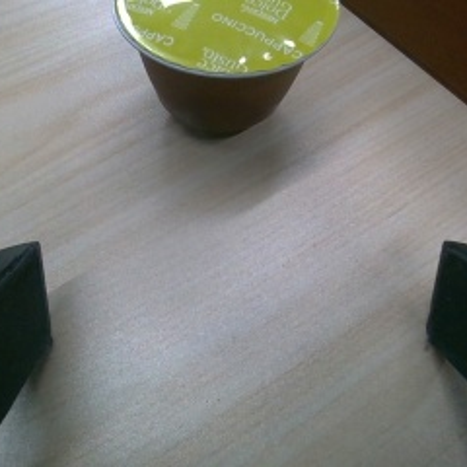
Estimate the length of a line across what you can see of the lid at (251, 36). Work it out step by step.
Physical size ≈ 4.9 cm
Edges: (125, 36), (329, 36)
Apparent size = 329 - 125 = 204 px
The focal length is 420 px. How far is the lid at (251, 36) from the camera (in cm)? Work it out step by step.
Distance = focal length · physical size / apparent size = 420 · 4.9 / 204 = 10.1 cm
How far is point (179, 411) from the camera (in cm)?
9.6
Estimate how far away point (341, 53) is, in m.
0.150
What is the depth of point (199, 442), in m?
0.093
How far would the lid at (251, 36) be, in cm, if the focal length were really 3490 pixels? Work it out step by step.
Distance = focal length · physical size / apparent size = 3490 · 4.9 / 204 = 83.8 cm
